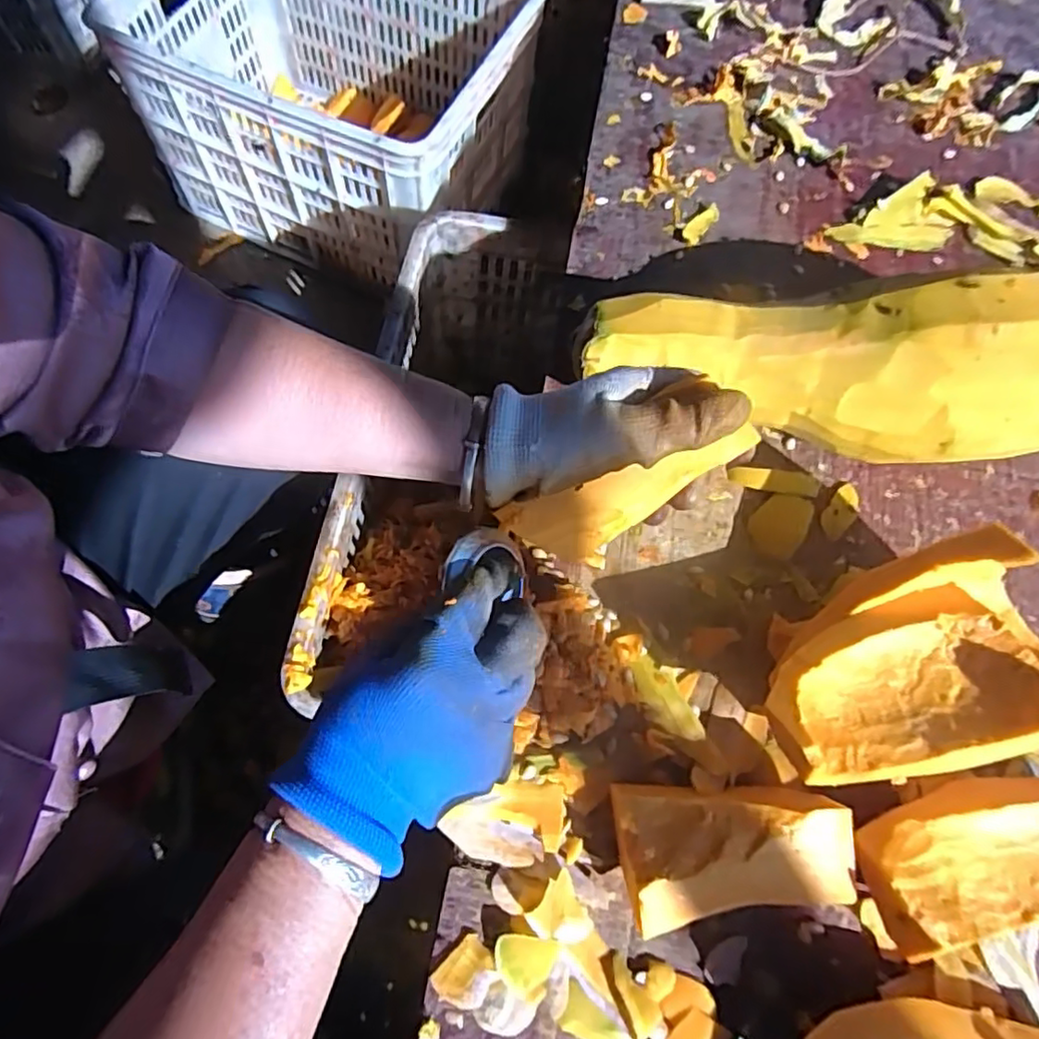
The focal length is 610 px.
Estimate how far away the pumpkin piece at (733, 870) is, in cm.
34.7
